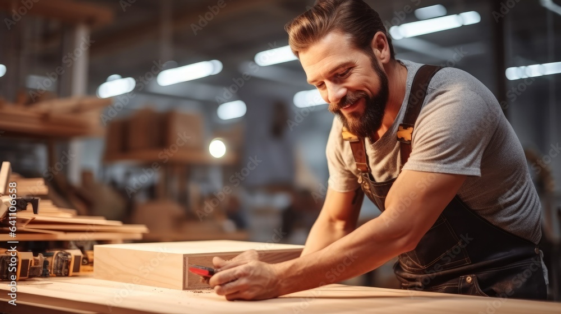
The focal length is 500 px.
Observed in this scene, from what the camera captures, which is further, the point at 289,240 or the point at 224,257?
the point at 289,240

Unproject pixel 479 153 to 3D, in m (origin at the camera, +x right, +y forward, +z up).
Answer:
(0.52, 1.31, 0.01)

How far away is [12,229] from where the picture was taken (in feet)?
4.91

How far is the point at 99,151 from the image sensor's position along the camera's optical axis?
5.68 metres

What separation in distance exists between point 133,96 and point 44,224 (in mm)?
5394

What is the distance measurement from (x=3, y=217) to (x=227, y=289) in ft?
2.43

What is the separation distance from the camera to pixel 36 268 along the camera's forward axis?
5.08 feet

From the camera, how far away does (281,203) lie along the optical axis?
5809 mm

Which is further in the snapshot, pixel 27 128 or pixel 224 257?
pixel 27 128

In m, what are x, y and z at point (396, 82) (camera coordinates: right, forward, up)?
(0.36, 1.54, 0.23)

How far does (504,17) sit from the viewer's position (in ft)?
13.4

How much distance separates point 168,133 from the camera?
3.96 meters

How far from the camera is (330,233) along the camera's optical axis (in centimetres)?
175

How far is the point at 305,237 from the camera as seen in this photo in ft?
18.0

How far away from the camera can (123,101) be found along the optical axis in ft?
20.5

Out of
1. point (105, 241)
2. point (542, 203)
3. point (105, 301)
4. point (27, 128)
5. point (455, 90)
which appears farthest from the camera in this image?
point (542, 203)

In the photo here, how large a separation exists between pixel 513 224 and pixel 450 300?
412 mm

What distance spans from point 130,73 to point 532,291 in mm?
6619

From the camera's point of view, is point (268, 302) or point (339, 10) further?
point (339, 10)

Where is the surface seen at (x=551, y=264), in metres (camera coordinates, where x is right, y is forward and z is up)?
(1.97, 3.65, -0.78)

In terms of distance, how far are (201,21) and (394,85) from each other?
4.61m

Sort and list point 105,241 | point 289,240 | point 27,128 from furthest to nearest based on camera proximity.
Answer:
1. point 289,240
2. point 27,128
3. point 105,241

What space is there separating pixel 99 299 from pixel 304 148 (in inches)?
188
